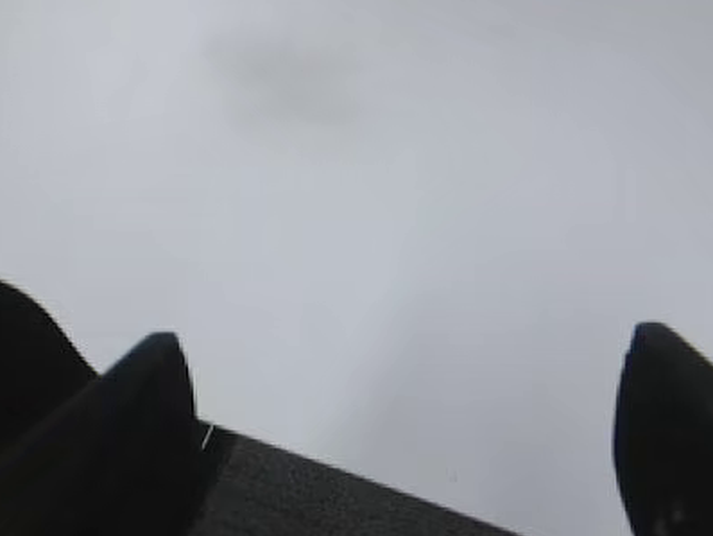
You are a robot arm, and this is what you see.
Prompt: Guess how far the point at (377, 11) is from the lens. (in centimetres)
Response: 30.3

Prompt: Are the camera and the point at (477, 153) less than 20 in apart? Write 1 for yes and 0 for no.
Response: 1

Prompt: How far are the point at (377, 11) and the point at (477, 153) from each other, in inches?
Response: 2.4

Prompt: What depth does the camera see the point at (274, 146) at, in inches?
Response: 12.1

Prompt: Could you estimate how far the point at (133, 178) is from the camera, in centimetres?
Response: 30.8

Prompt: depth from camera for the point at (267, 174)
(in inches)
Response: 12.2

